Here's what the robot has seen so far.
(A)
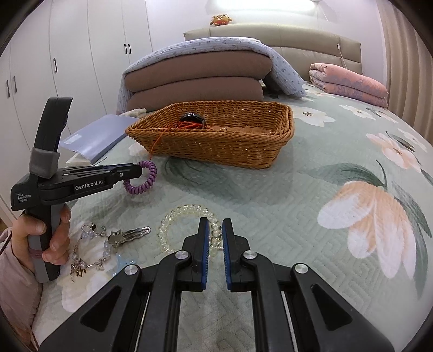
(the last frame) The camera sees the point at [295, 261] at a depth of 5 inches.
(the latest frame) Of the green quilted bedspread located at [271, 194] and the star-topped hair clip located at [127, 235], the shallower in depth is the star-topped hair clip.
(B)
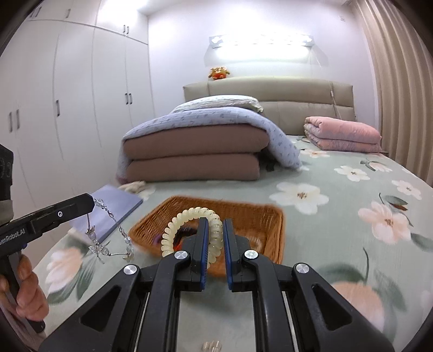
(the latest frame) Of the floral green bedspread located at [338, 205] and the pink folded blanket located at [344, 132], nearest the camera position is the floral green bedspread.
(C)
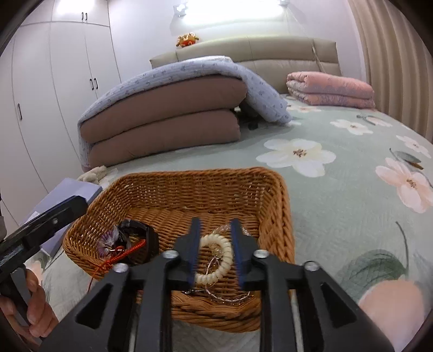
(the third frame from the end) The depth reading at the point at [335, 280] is 4 inches.
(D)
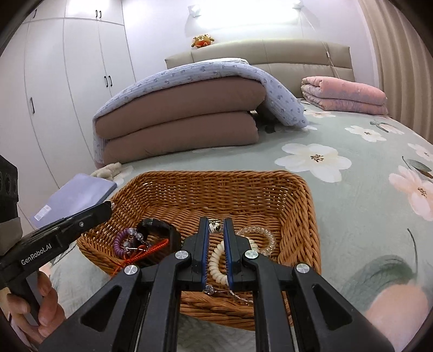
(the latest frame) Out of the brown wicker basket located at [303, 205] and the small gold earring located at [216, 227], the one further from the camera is the brown wicker basket.
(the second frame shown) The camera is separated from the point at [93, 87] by 38 inches.
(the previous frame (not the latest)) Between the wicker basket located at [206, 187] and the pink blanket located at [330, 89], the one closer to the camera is the wicker basket.
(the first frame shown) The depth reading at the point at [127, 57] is 46 inches.
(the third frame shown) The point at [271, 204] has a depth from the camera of 7 inches.
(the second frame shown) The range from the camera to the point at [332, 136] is 36 inches.
